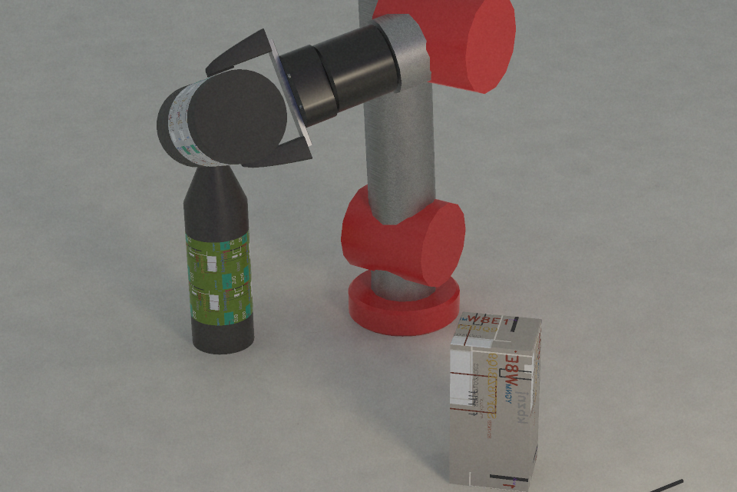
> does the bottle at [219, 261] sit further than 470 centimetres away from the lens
no
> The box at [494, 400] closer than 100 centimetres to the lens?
no
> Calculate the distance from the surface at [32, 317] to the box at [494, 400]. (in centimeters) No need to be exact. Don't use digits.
sixty-nine centimetres
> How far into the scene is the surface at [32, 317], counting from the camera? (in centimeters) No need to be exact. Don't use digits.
two hundred eighteen centimetres
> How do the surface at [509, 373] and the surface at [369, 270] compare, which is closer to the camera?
the surface at [509, 373]
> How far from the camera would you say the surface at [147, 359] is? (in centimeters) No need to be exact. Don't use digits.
two hundred eight centimetres
